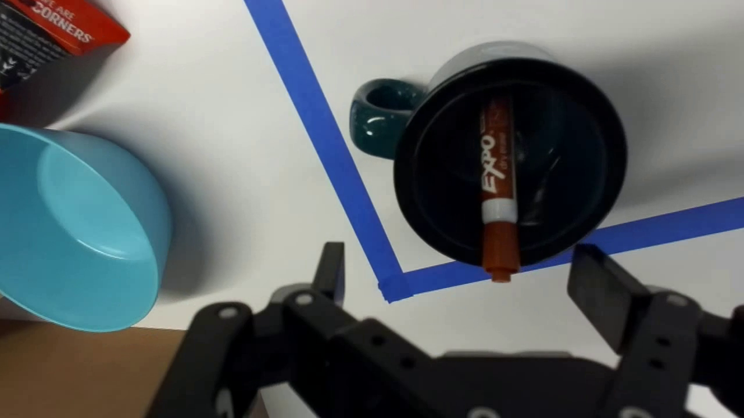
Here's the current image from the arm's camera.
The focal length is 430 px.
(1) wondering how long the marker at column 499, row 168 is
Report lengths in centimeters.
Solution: Around 9.9 cm long.
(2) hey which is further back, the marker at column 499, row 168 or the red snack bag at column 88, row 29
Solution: The more distant is the red snack bag.
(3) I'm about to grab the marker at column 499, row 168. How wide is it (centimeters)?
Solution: 1.7 cm or so.
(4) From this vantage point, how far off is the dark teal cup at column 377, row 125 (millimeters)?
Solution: About 211 mm from the camera.
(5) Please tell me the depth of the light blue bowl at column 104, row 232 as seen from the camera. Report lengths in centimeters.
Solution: Its depth is about 38.3 cm.
